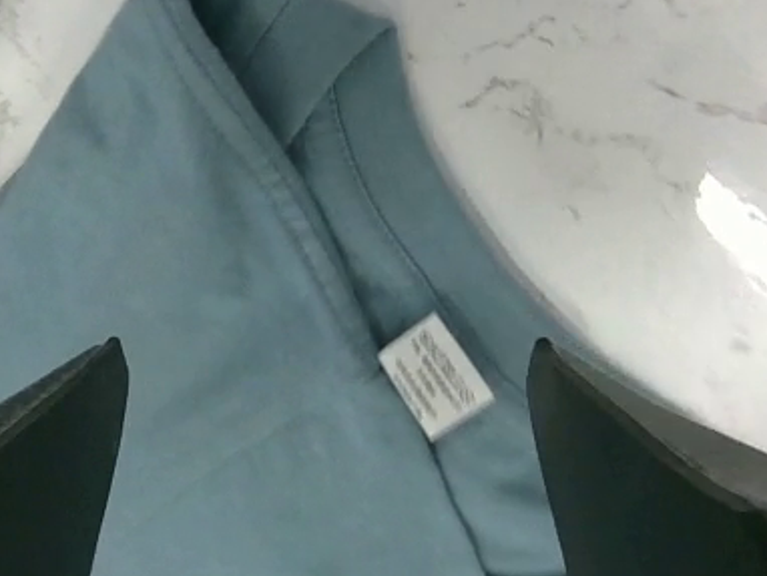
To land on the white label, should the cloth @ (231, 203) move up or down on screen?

down

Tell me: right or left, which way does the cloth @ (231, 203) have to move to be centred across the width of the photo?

right

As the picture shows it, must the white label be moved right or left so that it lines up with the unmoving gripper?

left

